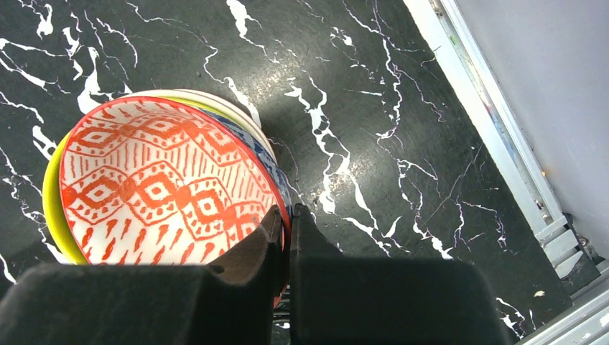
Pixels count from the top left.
Q: What's the camera depth reading for the point at [504, 49]? I need it in cm. Answer in a sentence.
A: The photo places the point at [504, 49] at a depth of 26.7 centimeters.
Q: Please report the distance between the lens and the point at [415, 72]. I need it in cm. Answer in a sentence.
A: Seen from the camera, the point at [415, 72] lies at a depth of 25.2 centimeters.
Q: How far does the camera sit from the point at [225, 87]? I need it in cm. Answer in a sentence.
A: From where the picture was taken, the point at [225, 87] is about 24.0 centimeters away.
